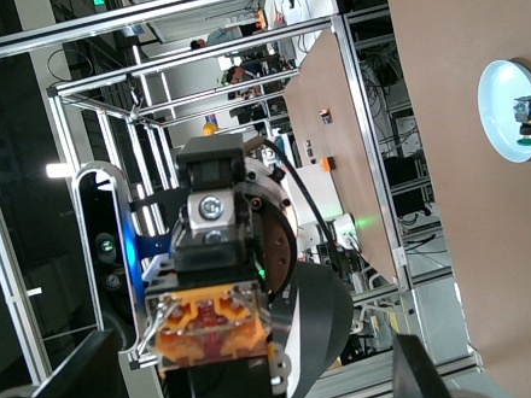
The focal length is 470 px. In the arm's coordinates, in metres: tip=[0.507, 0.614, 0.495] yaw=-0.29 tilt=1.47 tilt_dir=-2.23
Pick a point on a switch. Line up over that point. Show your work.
Switch: at (209, 323)
Where the gripper would land: (259, 344)
Error right in the image ≈ -0.012 m
Error up in the image ≈ 0.015 m
Image right, in the arm's axes = (cos(yaw), sin(yaw)) = (cos(-0.29), sin(-0.29)) = (0.958, -0.286)
Image up, in the arm's axes = (-sin(yaw), cos(yaw)) = (0.286, 0.958)
Move = error right × image right + error up × image up = -0.012 × (0.958, -0.286) + 0.015 × (0.286, 0.958) = (-0.007, 0.018) m
Goal = tip + move = (0.507, 0.614) + (-0.007, 0.018) = (0.500, 0.632) m
Distance to move = √((-0.007)² + 0.018²) = 0.019 m
Already lined up (within 0.02 m)? 0.019 < 0.02, so yes
